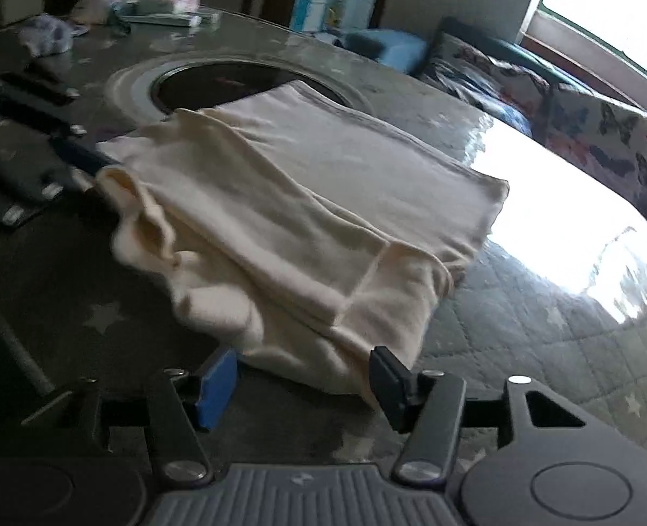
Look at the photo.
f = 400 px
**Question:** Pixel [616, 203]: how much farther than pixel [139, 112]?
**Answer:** 18.9 centimetres

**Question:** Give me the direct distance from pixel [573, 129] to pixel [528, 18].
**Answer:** 71.9 centimetres

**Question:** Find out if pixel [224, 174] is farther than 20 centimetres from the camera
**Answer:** yes

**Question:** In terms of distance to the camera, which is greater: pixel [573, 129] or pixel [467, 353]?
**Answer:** pixel [573, 129]

